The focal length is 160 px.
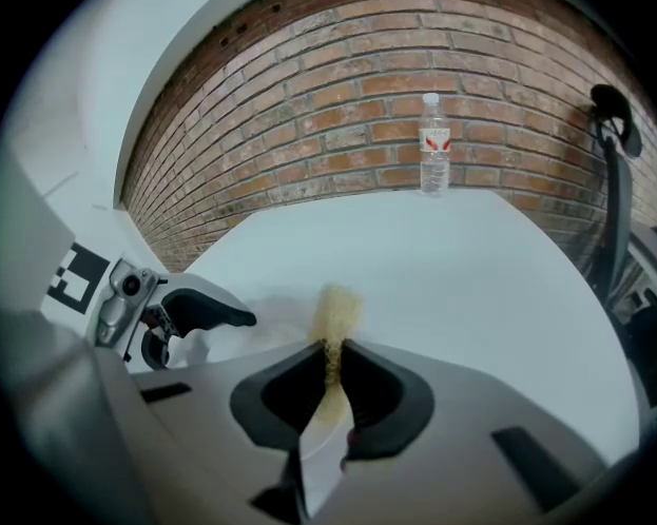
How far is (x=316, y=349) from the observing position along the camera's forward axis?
0.296ft

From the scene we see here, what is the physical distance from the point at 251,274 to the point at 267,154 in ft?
1.339

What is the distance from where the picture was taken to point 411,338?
12.3 cm

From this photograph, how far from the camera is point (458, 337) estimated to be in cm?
10.8

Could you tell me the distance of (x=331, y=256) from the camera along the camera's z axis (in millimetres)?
242

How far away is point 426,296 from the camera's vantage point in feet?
0.488

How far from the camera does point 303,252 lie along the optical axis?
27.2cm

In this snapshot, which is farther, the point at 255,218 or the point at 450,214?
the point at 255,218

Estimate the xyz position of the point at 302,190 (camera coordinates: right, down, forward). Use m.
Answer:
(-0.086, -0.234, 0.487)

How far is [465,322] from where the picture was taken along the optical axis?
0.376 ft

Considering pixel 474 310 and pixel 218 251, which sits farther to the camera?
pixel 218 251

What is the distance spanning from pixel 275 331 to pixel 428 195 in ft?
1.391

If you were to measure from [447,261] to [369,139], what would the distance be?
359 millimetres

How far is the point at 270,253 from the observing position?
29.9cm

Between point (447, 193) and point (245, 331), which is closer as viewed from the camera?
point (245, 331)

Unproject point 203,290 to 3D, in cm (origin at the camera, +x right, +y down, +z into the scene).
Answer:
(-12.5, 2.8, 13.5)

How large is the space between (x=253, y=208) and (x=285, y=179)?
19.9 centimetres
